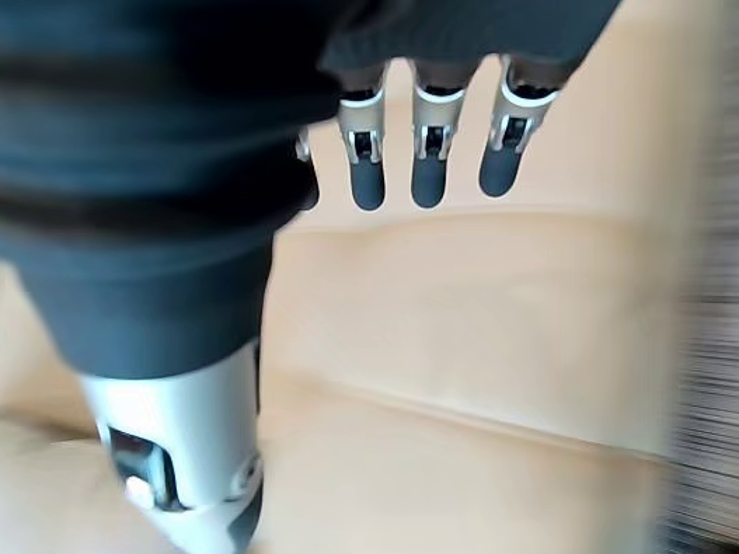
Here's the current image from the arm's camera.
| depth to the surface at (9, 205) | 0.043 m. |
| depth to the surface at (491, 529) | 0.338 m. |
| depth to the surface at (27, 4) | 0.034 m. |
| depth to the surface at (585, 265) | 0.374 m. |
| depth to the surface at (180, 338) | 0.049 m. |
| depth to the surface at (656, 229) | 0.383 m. |
